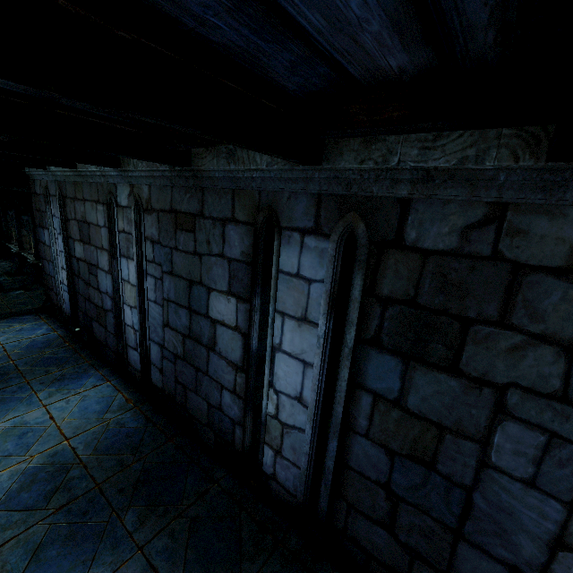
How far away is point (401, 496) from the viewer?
266 centimetres

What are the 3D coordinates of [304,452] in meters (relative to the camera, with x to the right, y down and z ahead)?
(0.21, 1.91, 3.29)

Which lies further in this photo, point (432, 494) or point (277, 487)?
point (277, 487)

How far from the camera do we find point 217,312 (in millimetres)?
3887

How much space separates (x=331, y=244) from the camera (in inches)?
104

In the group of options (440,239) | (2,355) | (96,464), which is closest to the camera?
(440,239)

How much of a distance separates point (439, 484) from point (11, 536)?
452cm

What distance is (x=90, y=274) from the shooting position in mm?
6457

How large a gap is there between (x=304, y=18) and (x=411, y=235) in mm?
1613

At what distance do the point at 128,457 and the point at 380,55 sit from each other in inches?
211

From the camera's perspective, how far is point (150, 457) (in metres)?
4.27

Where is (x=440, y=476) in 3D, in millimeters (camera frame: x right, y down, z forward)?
(1290, 1598, 2406)

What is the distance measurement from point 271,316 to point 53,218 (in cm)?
748

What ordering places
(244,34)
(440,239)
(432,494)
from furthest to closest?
(432,494), (440,239), (244,34)

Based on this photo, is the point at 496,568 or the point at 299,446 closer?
the point at 496,568

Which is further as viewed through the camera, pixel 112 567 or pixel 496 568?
pixel 112 567

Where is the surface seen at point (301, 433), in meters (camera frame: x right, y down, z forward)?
(0.17, 1.70, 3.30)

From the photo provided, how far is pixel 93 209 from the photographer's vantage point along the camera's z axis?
5.79 meters

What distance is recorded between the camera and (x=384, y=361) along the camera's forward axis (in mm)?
2535

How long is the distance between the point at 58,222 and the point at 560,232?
9.28 m

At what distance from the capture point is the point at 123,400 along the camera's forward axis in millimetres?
5375

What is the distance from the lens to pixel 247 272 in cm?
341

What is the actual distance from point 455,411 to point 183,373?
388 cm
